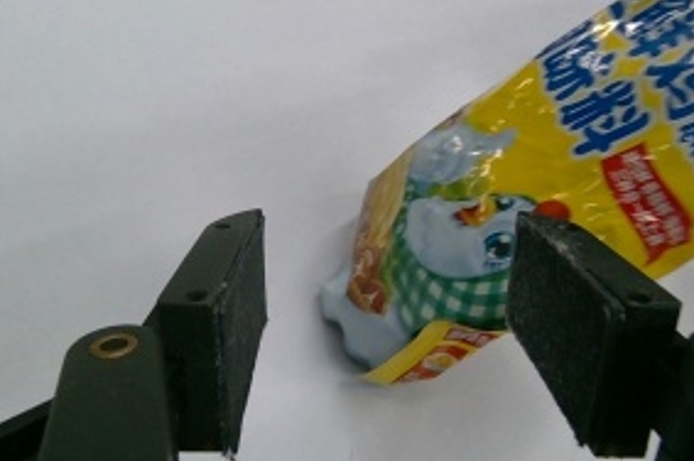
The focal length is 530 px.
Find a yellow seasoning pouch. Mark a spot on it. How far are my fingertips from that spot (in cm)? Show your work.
Where the fingertips would meet: pixel (383, 255), depth ~ 11.2 cm
Yellow seasoning pouch: pixel (670, 123), depth ~ 13.0 cm
Ahead = object depth - fingertip depth = 13.0 - 11.2 = 1.8 cm
Right of the fingertips ~ 7.3 cm
Down from the fingertips ~ -3.2 cm
Total distance = sqrt(ahead**2 + right**2 + down**2) = sqrt(1.8**2 + 7.3**2 + (-3.2)**2) = 8.2 cm
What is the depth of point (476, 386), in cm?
23.6
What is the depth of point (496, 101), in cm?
16.0
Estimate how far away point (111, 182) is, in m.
0.21
